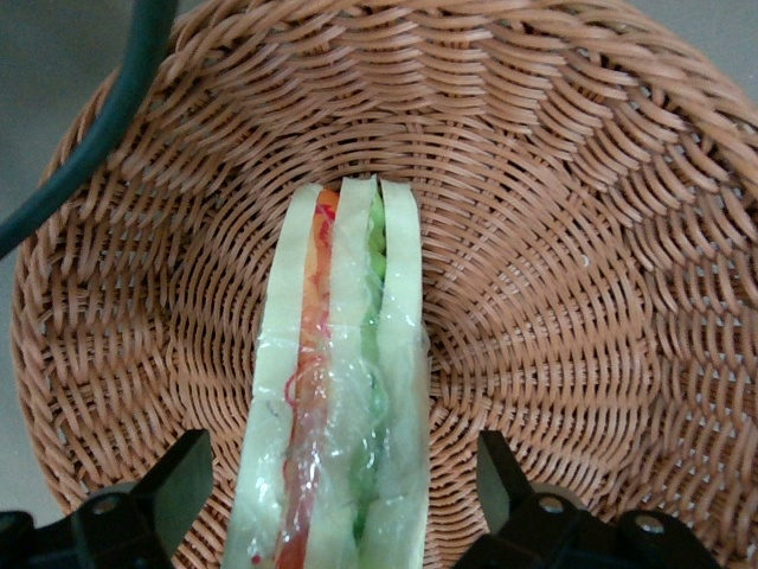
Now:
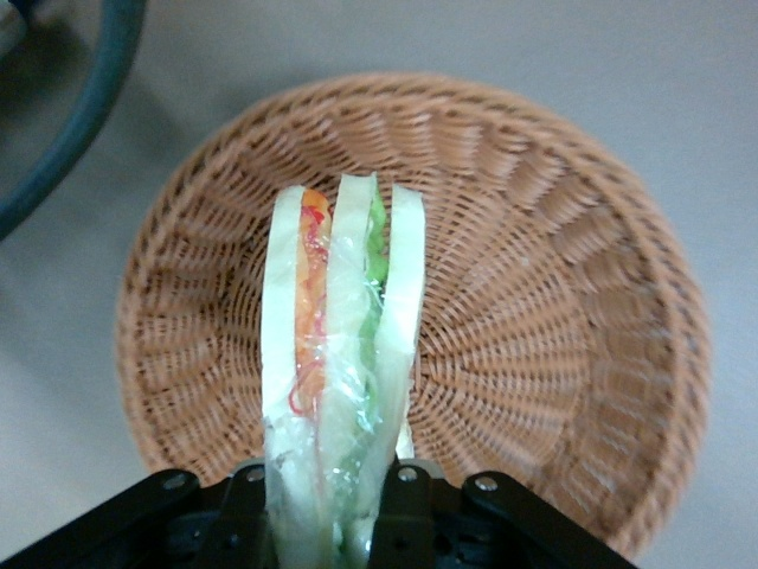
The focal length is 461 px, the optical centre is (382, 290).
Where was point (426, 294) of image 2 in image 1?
[448, 292]
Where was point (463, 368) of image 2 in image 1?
[486, 393]
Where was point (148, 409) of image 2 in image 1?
[56, 410]
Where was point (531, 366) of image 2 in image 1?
[574, 400]
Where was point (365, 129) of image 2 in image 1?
[392, 47]
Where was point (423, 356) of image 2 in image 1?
[434, 372]
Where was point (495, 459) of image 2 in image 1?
hidden
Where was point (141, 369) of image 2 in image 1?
[47, 356]
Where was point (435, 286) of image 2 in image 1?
[461, 282]
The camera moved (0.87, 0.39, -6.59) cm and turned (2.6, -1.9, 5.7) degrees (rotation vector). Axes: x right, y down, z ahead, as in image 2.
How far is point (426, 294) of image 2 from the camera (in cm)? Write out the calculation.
Match in image 1: (448, 292)
Lens distortion: small
Without the rotation = (448, 292) rotated by (-2.6, 1.9, -5.7) degrees = (465, 306)
Shift in x = 465 - 426 = 39 px
Pixels from centre = 465 - 382 = 83 px
Depth = (focal length * move right - pixels from centre * move ahead) / shift = (461 * 0.87 - 83 * (-6.59)) / 39 = (401.07 - (-546.97)) / 39 = 948.04 / 39 = 24.3 cm
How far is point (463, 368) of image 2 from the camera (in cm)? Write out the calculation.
Match in image 1: (486, 393)
Lens distortion: small
Without the rotation = (486, 393) rotated by (-2.6, 1.9, -5.7) degrees = (514, 404)
Shift in x = 514 - 463 = 51 px
Pixels from centre = 514 - 382 = 132 px
Depth = (focal length * move right - pixels from centre * move ahead) / shift = (461 * 0.87 - 132 * (-6.59)) / 51 = (401.07 - (-869.88)) / 51 = 1270.95 / 51 = 24.9 cm
